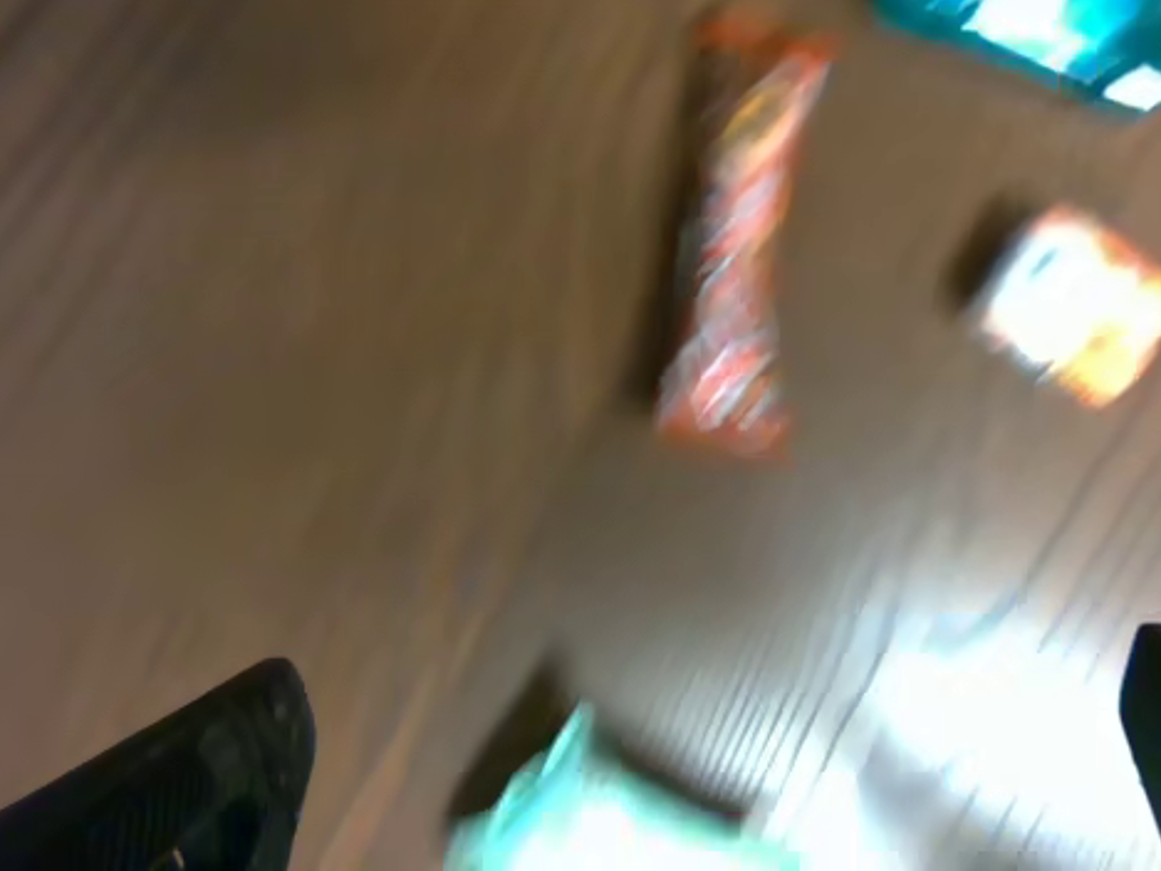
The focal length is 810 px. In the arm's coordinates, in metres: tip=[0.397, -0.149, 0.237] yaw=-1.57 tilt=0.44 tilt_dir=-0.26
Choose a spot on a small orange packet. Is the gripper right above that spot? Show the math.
Small orange packet: at (1073, 303)
Where the gripper would land: (624, 501)
Error right in the picture ≈ 0.188 m
Error up in the picture ≈ 0.087 m
Picture right, in the arm's axes = (cos(yaw), sin(yaw)) = (cos(-1.57), sin(-1.57)) = (0.001, -1.000)
Picture up, in the arm's axes = (-sin(yaw), cos(yaw)) = (1.000, 0.001)
Move = error right × picture right + error up × picture up = 0.188 × (0.001, -1.000) + 0.087 × (1.000, 0.001) = (0.087, -0.188) m
New position = tip + move = (0.397, -0.149) + (0.087, -0.188) = (0.484, -0.337) m
Distance to move = √(0.087² + (-0.188)²) = 0.207 m
Lined up (within 0.02 m)? 0.207 ≥ 0.02, so no
